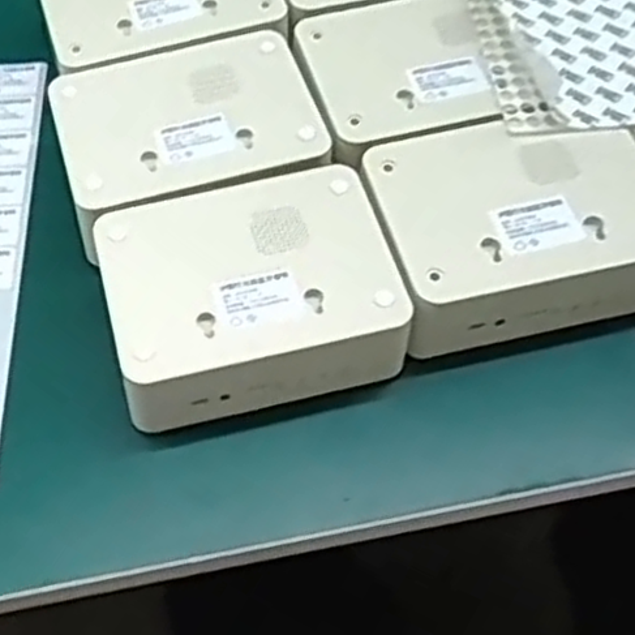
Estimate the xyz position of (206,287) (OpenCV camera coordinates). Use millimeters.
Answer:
(-53, -14, 434)

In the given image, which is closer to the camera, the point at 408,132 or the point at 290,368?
the point at 290,368

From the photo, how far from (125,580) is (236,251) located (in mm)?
164

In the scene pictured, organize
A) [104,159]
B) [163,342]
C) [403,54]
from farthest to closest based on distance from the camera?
[403,54], [104,159], [163,342]

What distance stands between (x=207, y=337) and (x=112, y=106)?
153mm

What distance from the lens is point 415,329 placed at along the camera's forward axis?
1.497 feet

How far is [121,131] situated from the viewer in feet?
1.577

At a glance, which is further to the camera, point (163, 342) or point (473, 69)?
point (473, 69)

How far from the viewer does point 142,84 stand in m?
0.499

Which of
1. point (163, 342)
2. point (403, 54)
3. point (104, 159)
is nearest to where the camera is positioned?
point (163, 342)

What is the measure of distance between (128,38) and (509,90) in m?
0.213

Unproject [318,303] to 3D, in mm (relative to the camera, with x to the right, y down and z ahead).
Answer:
(0, -7, 436)

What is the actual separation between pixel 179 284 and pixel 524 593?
1.240ft

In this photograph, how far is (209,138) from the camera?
0.483 meters

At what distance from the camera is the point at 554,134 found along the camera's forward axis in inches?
19.53

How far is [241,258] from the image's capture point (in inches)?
17.44

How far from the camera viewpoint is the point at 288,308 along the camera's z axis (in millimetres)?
433

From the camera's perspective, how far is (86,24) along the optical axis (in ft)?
1.707

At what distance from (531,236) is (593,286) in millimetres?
39

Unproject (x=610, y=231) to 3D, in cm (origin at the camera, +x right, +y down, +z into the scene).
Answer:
(13.8, -4.1, 46.3)

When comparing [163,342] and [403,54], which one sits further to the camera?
[403,54]

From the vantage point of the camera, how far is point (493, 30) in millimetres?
529

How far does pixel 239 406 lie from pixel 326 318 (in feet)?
0.201
